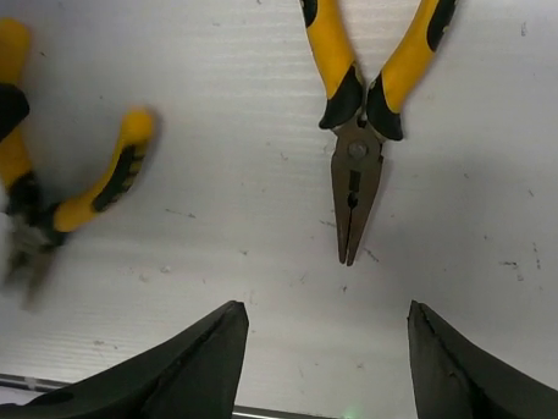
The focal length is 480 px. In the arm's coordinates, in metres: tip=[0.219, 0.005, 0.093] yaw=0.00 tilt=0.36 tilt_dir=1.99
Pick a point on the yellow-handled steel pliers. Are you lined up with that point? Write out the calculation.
Yellow-handled steel pliers: pixel (362, 117)
Spot straight below the gripper: (359, 209)
Error right in the image ≈ 0.000 m
Error up in the image ≈ 0.040 m
Image right, in the arm's axes = (cos(yaw), sin(yaw)) = (cos(0.00), sin(0.00)) = (1.000, 0.000)
Image up, in the arm's axes = (-sin(yaw), cos(yaw)) = (0.000, 1.000)
Move = error right × image right + error up × image up = 0.000 × (1.000, 0.000) + 0.040 × (0.000, 1.000) = (0.000, 0.040) m
New position = tip + move = (0.219, 0.005) + (0.000, 0.040) = (0.219, 0.045) m
Length of the move = √(0.000² + 0.040²) = 0.040 m
Lined up (within 0.02 m)? 0.040 ≥ 0.02, so no
